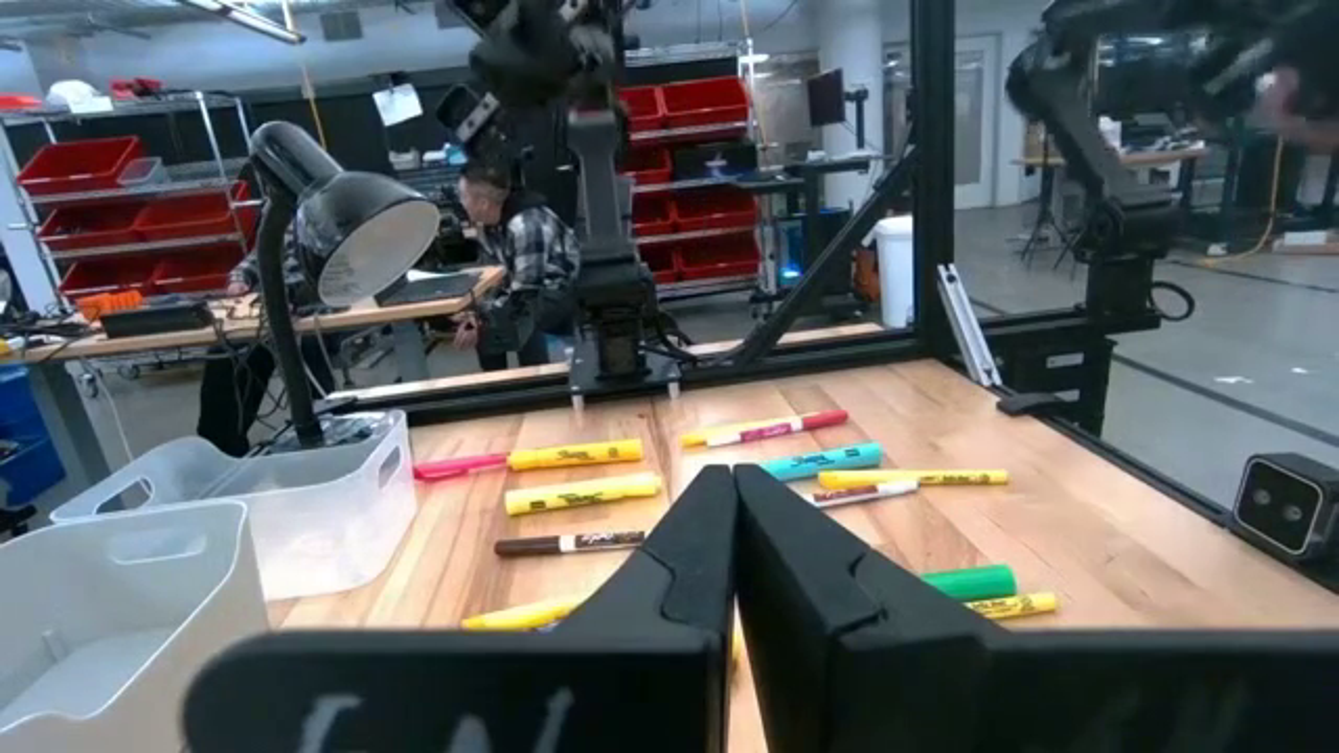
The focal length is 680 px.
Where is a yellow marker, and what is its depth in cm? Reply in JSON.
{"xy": [607, 490], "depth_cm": 52.9}
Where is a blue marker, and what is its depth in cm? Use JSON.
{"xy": [858, 457], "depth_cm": 53.6}
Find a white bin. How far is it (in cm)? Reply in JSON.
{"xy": [137, 599], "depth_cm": 42.2}
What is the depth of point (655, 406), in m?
0.73
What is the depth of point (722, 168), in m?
4.29
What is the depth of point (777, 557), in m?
0.08
